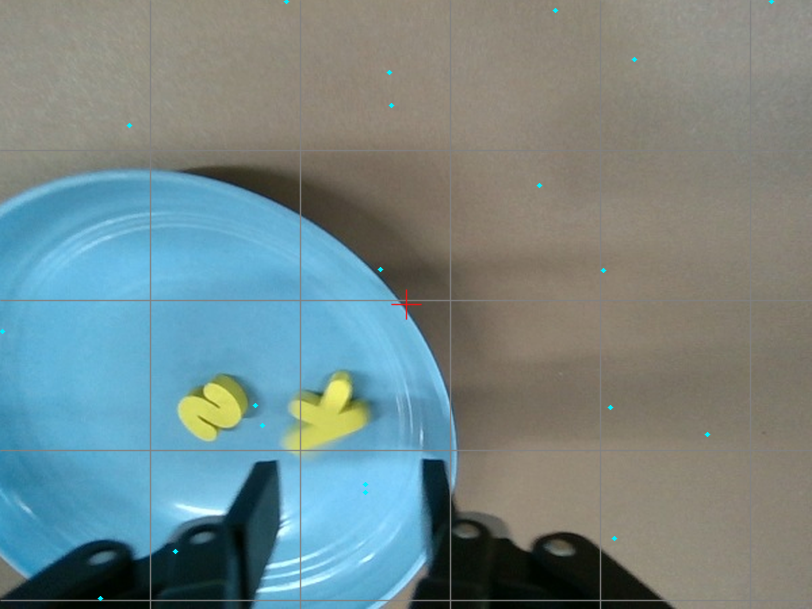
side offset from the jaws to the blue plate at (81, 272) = 9.7 cm to the left
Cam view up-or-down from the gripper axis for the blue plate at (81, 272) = up
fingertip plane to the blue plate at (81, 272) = 2.7 cm
